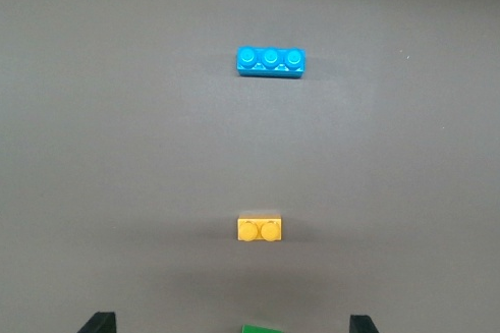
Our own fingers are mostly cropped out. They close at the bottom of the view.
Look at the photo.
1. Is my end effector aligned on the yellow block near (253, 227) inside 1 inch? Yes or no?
no
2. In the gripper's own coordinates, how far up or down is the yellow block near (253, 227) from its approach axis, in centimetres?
down: 4.8 centimetres
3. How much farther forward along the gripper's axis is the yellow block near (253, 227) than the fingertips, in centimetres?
about 38.8 centimetres
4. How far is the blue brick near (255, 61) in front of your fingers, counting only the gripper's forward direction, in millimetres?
about 396 millimetres
